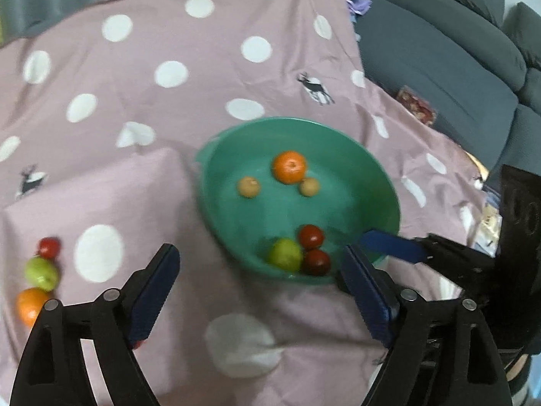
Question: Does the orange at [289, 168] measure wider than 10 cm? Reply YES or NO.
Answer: NO

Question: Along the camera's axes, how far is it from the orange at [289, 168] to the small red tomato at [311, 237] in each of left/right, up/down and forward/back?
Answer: 1.8 cm to the right, 7.7 cm down, 5.2 cm back

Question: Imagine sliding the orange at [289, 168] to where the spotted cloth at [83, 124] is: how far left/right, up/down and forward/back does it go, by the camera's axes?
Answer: 36.0 cm to the left, 8.7 cm up, 3.5 cm forward

